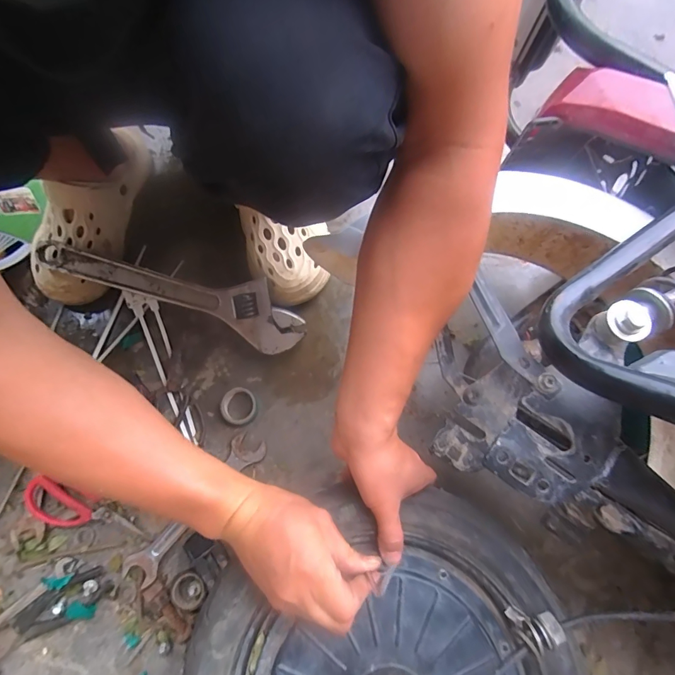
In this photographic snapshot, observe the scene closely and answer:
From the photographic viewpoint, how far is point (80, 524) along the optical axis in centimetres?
49.4

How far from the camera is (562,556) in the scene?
499mm

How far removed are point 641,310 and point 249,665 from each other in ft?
1.397

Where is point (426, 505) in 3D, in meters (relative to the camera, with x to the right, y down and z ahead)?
(0.085, 0.160, 0.390)

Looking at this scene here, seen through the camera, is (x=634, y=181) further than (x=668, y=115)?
Yes

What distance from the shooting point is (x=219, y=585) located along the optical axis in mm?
366

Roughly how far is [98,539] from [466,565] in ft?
1.409

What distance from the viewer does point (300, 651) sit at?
349 millimetres

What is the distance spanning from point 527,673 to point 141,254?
0.656 metres

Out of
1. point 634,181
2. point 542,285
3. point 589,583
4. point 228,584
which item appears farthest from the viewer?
point 542,285

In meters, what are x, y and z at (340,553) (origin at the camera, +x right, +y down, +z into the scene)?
(0.003, 0.178, 0.338)

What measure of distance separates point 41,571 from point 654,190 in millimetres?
784

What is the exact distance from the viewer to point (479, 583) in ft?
1.240

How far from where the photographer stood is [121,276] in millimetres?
540

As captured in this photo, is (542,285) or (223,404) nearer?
(223,404)

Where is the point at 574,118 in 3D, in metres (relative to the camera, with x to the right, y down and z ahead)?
(0.205, -0.190, 0.355)

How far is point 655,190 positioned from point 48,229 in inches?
28.39

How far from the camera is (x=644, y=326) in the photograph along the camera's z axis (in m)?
0.286

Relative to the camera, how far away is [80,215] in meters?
0.553

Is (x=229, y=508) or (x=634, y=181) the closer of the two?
(x=229, y=508)

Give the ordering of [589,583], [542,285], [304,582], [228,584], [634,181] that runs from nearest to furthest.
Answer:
[304,582]
[228,584]
[634,181]
[589,583]
[542,285]

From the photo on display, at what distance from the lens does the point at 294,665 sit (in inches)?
13.63

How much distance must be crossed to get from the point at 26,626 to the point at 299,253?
540 mm
